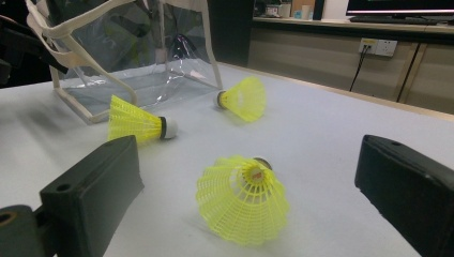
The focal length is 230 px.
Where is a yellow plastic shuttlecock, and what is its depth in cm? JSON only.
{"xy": [240, 196], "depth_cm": 19.3}
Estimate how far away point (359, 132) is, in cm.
31.2
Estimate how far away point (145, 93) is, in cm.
43.4
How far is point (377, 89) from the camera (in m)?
1.447
